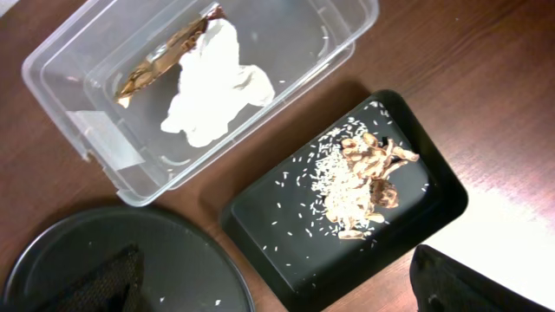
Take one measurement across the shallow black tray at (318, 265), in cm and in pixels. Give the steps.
Real span ~ 28.4 cm
Edge pixels: (256, 269), (432, 143)
Span in pixels = sqrt((432 - 256)**2 + (269 - 143)**2) = 216 px
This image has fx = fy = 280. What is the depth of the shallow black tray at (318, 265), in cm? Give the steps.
Depth = focal length * real span / span in pixels = 280 * 28.4 / 216 = 36.8 cm
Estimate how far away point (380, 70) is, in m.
0.369
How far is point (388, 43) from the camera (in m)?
0.366
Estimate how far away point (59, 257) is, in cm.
40.0
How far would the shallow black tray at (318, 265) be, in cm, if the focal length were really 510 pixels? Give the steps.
Depth = focal length * real span / span in pixels = 510 * 28.4 / 216 = 67.1 cm
